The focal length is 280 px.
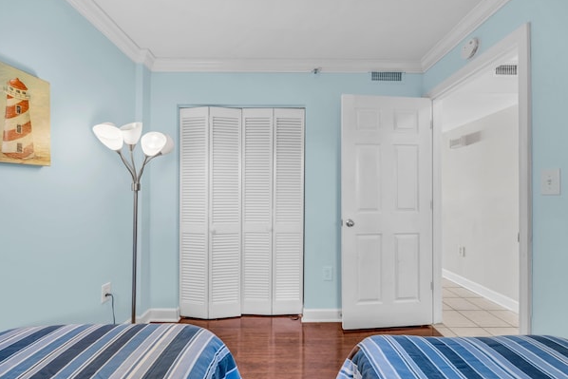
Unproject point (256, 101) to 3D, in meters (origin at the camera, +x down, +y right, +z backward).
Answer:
(-0.86, -0.26, -2.69)

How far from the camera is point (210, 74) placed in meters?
2.68

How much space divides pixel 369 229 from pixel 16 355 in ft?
7.59

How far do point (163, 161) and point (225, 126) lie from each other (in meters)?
0.68

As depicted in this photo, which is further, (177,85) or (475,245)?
(475,245)

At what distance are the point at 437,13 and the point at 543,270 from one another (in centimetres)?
177

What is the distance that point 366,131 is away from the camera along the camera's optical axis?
8.29ft

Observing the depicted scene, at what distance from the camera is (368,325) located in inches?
98.3

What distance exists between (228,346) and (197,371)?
1.48m

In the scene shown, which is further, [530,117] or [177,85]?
[177,85]

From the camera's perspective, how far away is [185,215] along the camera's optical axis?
272 cm

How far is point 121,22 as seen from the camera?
6.80ft

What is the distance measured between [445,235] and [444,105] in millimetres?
2076

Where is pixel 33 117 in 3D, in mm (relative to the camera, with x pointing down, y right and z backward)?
(-383, -1325, -1469)

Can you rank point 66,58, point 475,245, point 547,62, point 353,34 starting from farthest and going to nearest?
point 475,245
point 353,34
point 66,58
point 547,62

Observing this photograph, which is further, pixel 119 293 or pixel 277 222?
pixel 277 222

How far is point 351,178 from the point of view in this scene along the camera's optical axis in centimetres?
251

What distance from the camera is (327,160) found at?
2698mm

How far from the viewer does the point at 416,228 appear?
2560mm

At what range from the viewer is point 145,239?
2590mm

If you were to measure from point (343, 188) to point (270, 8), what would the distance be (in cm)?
151

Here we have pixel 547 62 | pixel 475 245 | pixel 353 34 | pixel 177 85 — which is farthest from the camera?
pixel 475 245

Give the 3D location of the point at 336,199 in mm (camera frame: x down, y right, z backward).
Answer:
(100, 511, -2696)
